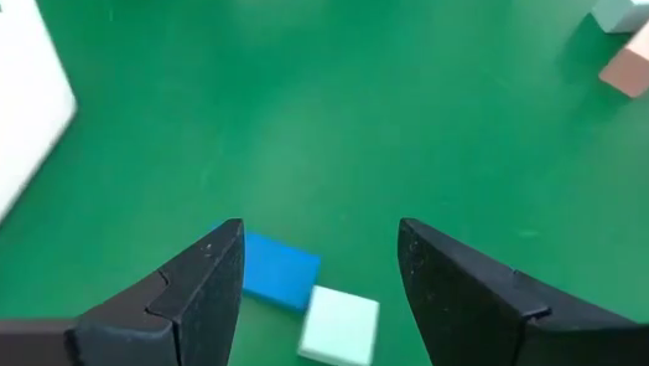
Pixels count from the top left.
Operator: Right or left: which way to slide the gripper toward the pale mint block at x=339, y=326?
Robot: right
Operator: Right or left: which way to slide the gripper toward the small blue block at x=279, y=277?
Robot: left
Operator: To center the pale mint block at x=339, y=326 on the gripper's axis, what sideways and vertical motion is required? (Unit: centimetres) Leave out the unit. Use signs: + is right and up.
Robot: [1.5, -7.0]
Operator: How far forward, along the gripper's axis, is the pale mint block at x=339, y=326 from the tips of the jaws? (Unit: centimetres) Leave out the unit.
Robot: 4.9
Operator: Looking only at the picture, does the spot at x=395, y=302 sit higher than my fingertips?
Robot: no
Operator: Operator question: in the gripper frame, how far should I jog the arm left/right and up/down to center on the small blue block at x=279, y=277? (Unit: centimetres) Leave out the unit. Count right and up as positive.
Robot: [-1.3, -6.4]
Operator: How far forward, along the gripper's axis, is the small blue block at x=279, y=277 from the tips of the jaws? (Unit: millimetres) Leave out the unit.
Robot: 77
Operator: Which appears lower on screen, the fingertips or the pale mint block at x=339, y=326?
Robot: the pale mint block at x=339, y=326
